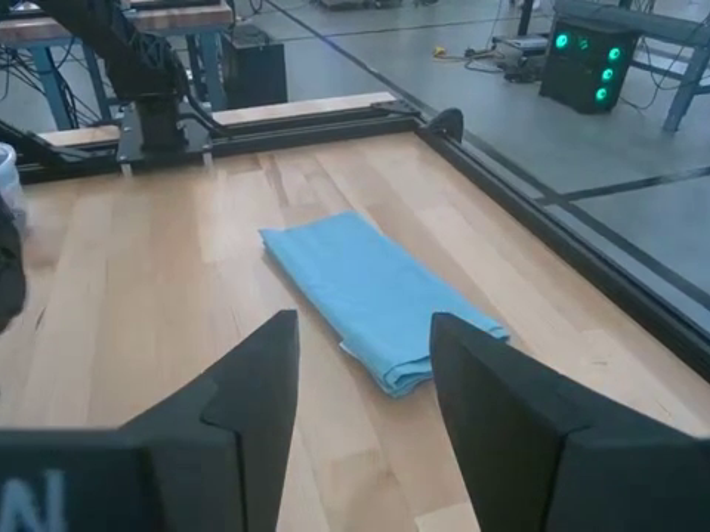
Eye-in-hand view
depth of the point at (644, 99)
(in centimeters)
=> Approx. 309.7 centimeters.
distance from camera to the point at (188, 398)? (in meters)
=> Approx. 0.067 meters.
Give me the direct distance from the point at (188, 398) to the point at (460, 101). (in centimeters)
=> Approx. 348.9 centimeters.
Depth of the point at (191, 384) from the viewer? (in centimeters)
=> Approx. 7.1 centimeters.
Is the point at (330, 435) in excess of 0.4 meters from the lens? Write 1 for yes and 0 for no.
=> 0
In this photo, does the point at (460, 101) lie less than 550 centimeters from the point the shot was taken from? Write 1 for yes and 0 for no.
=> 1
